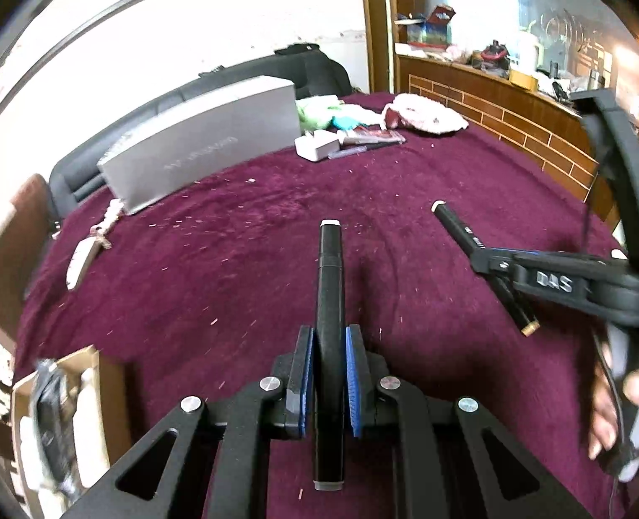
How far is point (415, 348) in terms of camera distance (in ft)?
0.492

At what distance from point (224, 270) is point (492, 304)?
0.722 ft

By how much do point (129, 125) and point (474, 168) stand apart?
56.17 inches

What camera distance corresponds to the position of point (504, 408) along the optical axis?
11.0 cm

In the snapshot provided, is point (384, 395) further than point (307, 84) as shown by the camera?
No

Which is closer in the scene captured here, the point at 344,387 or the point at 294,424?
the point at 294,424

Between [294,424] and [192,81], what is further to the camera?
[192,81]

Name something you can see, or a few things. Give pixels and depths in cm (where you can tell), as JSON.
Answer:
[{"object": "grey box", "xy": [199, 149], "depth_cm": 29.3}, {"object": "white charger", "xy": [317, 144], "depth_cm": 30.5}, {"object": "cardboard box", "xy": [61, 426]}, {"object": "maroon tablecloth", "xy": [241, 278], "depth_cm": 20.4}]

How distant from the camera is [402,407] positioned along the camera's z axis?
0.062 metres

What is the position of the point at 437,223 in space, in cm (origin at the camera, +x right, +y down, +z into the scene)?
(11.1, -3.5, 22.2)

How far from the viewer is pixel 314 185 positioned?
282mm

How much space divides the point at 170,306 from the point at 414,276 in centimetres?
20.4

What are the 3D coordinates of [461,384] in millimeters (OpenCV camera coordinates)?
(88, 77, 128)

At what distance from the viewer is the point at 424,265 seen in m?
0.192

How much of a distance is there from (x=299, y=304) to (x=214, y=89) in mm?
1340

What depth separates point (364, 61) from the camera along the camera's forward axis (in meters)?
1.327

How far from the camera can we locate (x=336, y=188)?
0.272 meters

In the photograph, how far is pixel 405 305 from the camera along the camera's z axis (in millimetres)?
172
